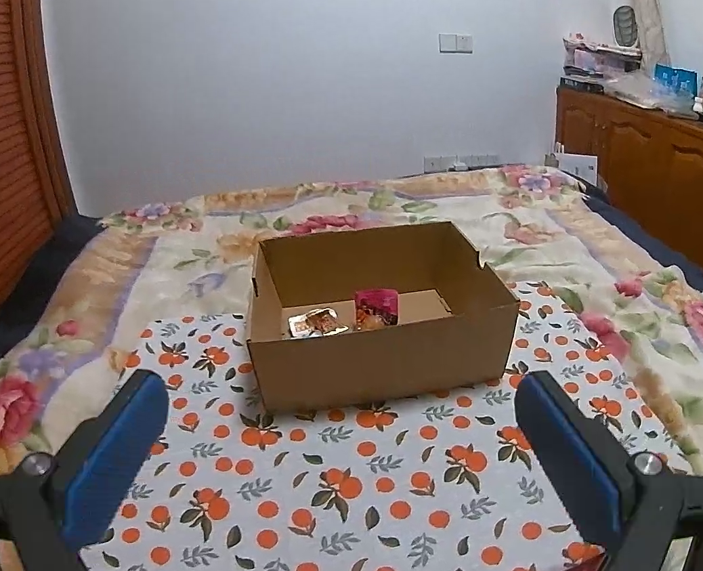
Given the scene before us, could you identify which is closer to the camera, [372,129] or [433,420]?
[433,420]

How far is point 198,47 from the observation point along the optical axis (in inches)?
60.05

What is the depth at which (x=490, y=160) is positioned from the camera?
6.618 feet

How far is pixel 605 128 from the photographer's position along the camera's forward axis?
1543 mm

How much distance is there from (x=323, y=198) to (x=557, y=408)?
1.067m

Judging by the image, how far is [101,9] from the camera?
132.0 centimetres

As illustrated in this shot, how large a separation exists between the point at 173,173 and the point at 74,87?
0.686 m

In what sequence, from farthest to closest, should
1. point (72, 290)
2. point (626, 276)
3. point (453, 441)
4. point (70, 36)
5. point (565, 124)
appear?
point (565, 124)
point (70, 36)
point (626, 276)
point (72, 290)
point (453, 441)

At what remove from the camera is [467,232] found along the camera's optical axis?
3.053ft

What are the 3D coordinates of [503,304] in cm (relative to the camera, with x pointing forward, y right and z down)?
(48.4, 18.5, 2.5)

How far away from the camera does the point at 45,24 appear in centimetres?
127.4

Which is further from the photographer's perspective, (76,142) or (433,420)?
(76,142)

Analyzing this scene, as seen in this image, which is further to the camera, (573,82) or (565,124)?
(565,124)

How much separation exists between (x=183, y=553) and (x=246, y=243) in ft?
2.394

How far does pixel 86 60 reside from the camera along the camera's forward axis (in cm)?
143.3

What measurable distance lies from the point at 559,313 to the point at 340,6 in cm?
161.3

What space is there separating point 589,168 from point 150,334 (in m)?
1.924

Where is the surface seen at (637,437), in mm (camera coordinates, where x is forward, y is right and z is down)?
(395, 347, 192)

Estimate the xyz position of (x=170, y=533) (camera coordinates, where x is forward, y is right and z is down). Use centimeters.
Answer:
(33.8, -18.0, 25.5)

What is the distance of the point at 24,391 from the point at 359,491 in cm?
46.0

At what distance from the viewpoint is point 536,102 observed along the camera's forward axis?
1866 millimetres

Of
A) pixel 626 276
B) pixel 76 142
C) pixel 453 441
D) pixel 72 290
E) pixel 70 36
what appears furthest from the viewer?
pixel 76 142

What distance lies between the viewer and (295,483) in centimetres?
40.3
